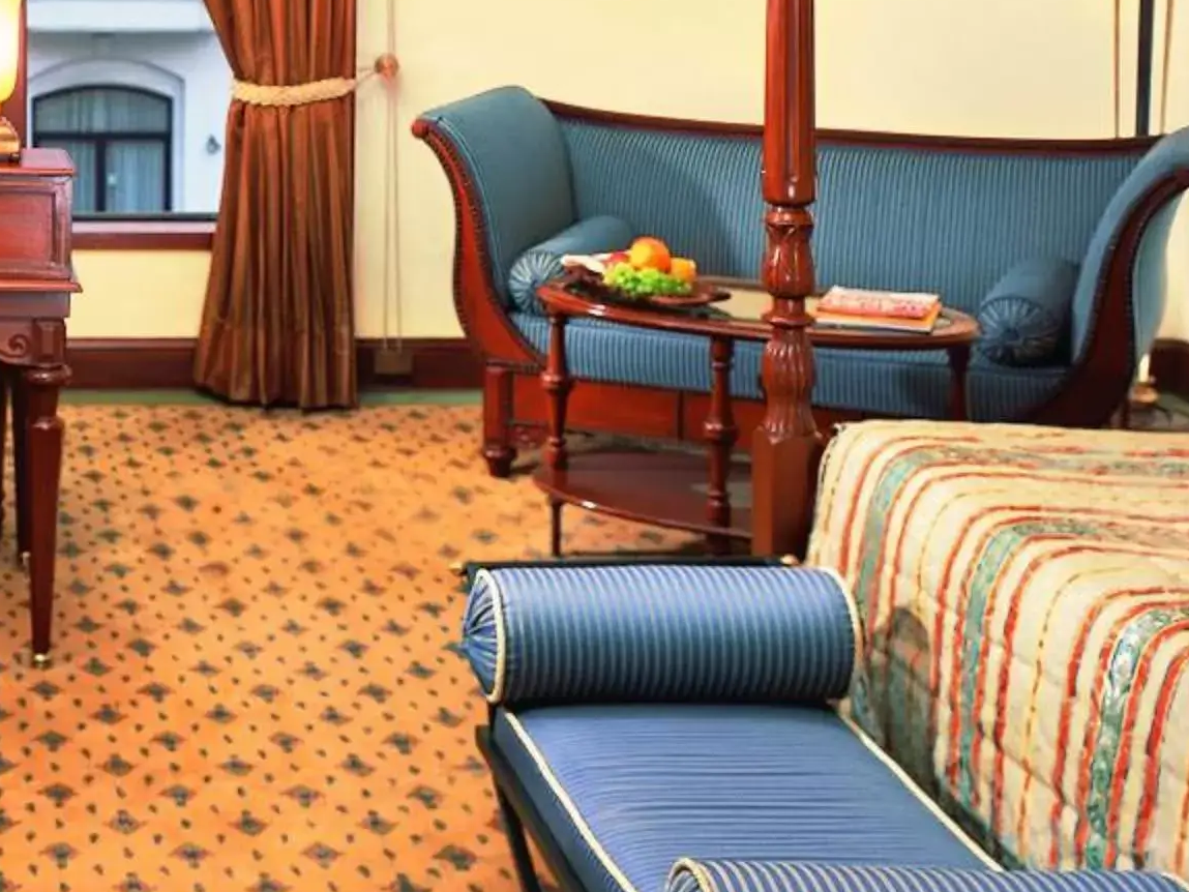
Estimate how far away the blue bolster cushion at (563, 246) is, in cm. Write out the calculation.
Endpoints: (509, 302), (623, 219)
True size ≈ 39.3 cm
Size in pixels = sqrt((623 - 509)^2 + (302 - 219)^2) = 141 px
Focal length ≈ 2800 px
Distance from the camera = focal length * true size / size in pixels = 2800 * 39.3 / 141 = 780.4 cm
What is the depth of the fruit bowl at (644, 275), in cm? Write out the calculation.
Endpoints: (561, 265), (702, 278)
True size ≈ 35.6 cm
Size in pixels = sqrt((702 - 561)^2 + (278 - 265)^2) = 142 px
Distance from the camera = focal length * true size / size in pixels = 2800 * 35.6 / 142 = 702.0 cm
